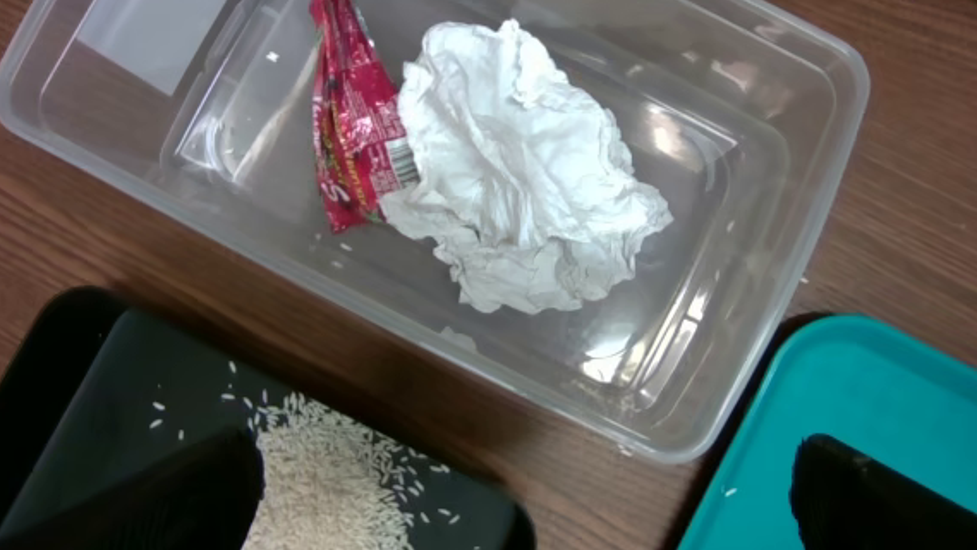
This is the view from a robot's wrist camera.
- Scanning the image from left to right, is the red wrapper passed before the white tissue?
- Yes.
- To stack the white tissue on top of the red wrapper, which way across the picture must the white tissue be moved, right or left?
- Left.
